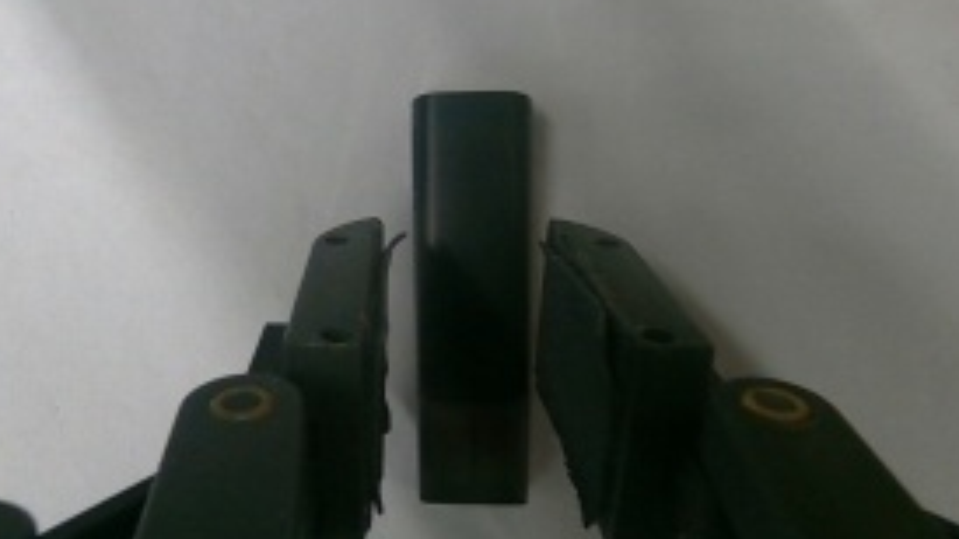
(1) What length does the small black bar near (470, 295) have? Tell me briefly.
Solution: close to 60 mm
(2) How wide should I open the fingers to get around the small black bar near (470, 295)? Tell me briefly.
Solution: Around 16 mm, I'd say.
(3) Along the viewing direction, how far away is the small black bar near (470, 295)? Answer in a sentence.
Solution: The depth is 111 mm.
